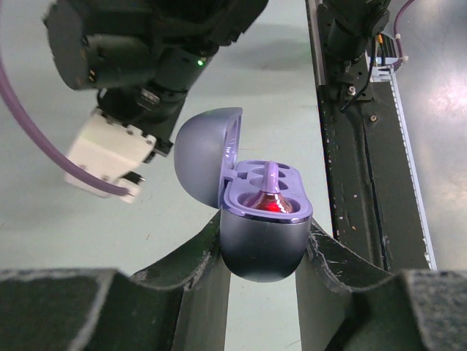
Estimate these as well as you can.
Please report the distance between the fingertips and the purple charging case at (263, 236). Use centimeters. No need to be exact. Roughly 6 centimetres
